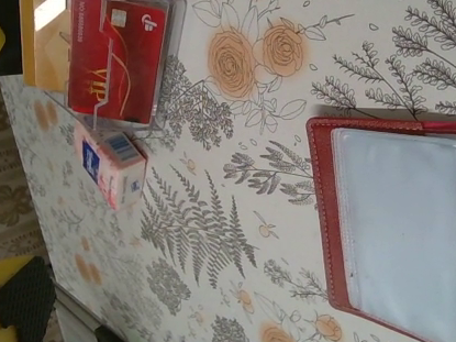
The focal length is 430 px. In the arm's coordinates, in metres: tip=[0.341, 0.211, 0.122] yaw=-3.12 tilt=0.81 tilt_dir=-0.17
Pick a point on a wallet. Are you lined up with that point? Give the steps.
Wallet: at (416, 197)
Where the gripper would land, going straight down: (450, 145)
Offset right in the picture ~ -0.011 m
Offset up in the picture ~ -0.026 m
Picture right, in the arm's axes = (cos(yaw), sin(yaw)) = (cos(-3.12), sin(-3.12)) = (-1.000, -0.022)
Picture up, in the arm's axes = (-sin(yaw), cos(yaw)) = (0.022, -1.000)
Move = offset right * picture right + offset up * picture up = -0.011 * (-1.000, -0.022) + (-0.026) * (0.022, -1.000) = (0.010, 0.026) m
Goal = tip + move = (0.341, 0.211) + (0.010, 0.026) = (0.351, 0.237) m
Distance to move = sqrt(0.010**2 + 0.026**2) = 0.028 m
Lined up (within 0.02 m)? 0.028 >= 0.02, so no
